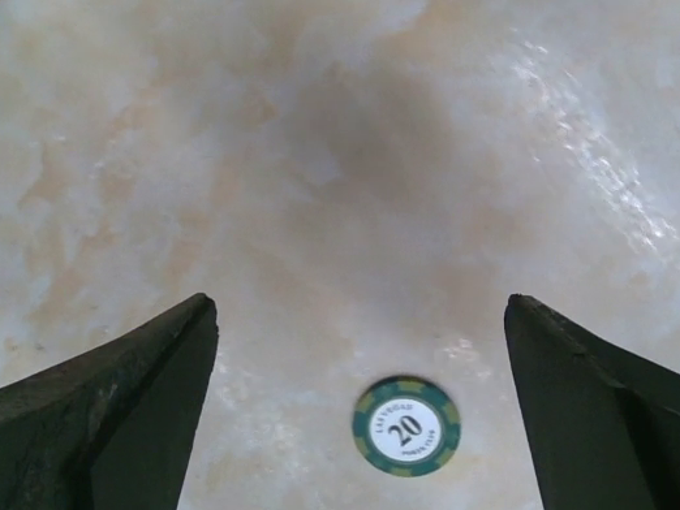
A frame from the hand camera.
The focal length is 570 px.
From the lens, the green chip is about 20.6 centimeters away.
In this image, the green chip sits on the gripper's right.
